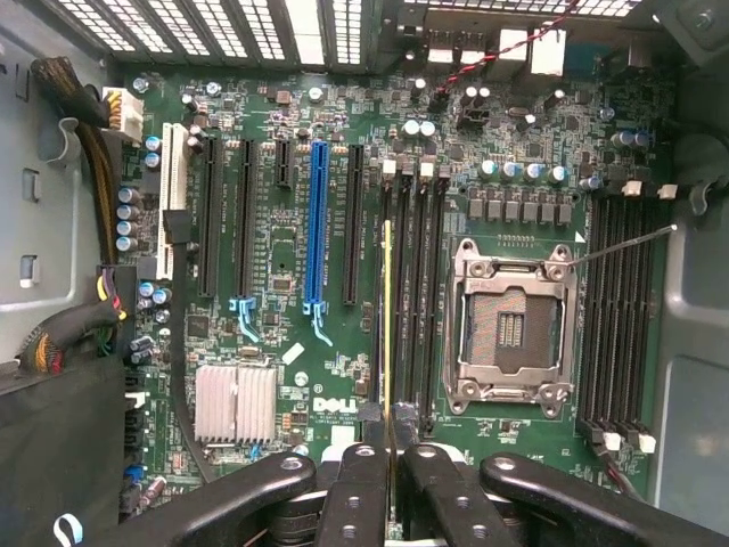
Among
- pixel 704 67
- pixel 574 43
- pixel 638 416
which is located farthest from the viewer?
pixel 638 416

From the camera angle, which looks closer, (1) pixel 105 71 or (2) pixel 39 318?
(2) pixel 39 318

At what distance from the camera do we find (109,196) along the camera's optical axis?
0.809 feet

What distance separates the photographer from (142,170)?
10.08 inches

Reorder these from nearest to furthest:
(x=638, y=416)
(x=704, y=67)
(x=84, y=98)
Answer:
(x=84, y=98)
(x=704, y=67)
(x=638, y=416)

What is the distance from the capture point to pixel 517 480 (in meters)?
0.095

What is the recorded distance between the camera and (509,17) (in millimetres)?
225

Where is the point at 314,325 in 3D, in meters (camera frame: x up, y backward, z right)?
(-0.025, -0.246, -0.026)

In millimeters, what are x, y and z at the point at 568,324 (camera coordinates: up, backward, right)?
(-27, -263, 121)

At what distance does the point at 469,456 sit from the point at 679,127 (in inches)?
8.81

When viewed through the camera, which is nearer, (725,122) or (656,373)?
(725,122)

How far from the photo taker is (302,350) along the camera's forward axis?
262 millimetres

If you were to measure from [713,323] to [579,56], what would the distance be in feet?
0.533

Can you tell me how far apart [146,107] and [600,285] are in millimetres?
284

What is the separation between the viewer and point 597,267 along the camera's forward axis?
26.1cm

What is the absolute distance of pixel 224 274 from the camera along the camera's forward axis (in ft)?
0.853

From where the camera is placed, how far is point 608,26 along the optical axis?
22.9cm

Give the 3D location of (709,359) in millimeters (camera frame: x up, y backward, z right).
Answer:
(-42, -232, 181)

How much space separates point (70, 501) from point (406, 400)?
169 millimetres

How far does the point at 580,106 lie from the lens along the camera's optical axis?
0.855 ft

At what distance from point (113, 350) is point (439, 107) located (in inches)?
8.81

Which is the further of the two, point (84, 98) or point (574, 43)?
point (574, 43)

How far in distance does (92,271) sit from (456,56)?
0.765ft
